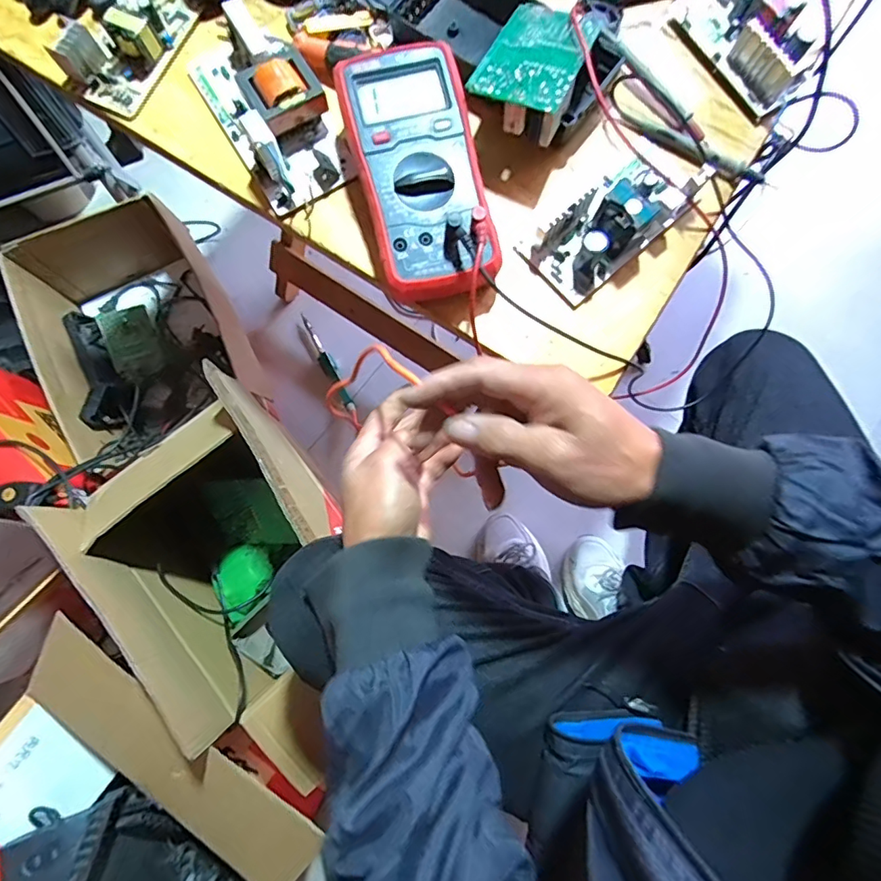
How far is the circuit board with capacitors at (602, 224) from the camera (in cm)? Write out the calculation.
Opposite edges: (544, 280), (661, 178)
Actual size ≈ 11.8 cm
Size in the image = √((661 − 544)² + (280 − 178)²) = 155 px
Focal length ≈ 510 px
Distance = focal length × actual size ÷ size in the image = 510 × 11.8 ÷ 155 = 38.8 cm
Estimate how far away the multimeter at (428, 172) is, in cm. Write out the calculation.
Opposite edges: (389, 48), (452, 297)
Actual size ≈ 18.9 cm
Size in the image = √((452 − 389)² + (297 − 48)²) = 257 px
Distance = focal length × actual size ÷ size in the image = 510 × 18.9 ÷ 257 = 37.5 cm
